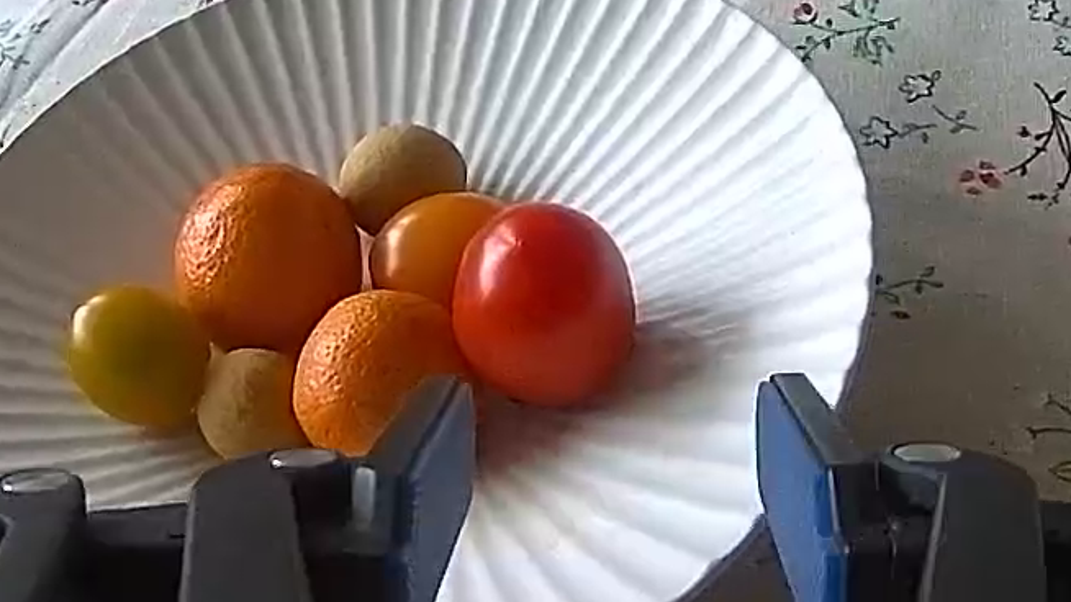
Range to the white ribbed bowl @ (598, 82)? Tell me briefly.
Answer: Its depth is about 282 mm.
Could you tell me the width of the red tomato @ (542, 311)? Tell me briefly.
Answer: It measures about 33 mm.
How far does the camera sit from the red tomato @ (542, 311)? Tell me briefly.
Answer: 212 mm from the camera.
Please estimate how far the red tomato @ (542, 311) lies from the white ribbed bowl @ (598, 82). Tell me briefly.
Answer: My estimate is 83 mm.
